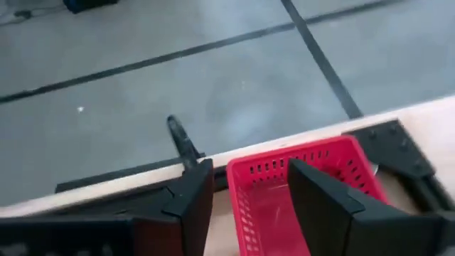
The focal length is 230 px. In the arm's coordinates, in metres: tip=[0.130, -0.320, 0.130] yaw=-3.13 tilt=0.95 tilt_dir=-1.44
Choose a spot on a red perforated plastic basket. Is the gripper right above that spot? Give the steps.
Red perforated plastic basket: pixel (274, 210)
Where the gripper would land: (266, 224)
Gap right in the picture ~ 0.008 m
Gap up in the picture ~ 0.012 m
Picture right, in the arm's axes = (cos(yaw), sin(yaw)) = (cos(-3.13), sin(-3.13)) = (-1.000, -0.012)
Picture up, in the arm's axes = (-sin(yaw), cos(yaw)) = (0.012, -1.000)
Move = gap right * picture right + gap up * picture up = 0.008 * (-1.000, -0.012) + 0.012 * (0.012, -1.000) = (-0.008, -0.012) m
Target = tip + move = (0.130, -0.320) + (-0.008, -0.012) = (0.122, -0.332) m
Length of the move = sqrt((-0.008)**2 + (-0.012)**2) = 0.014 m
Lined up (within 0.02 m)? 0.014 < 0.02, so yes
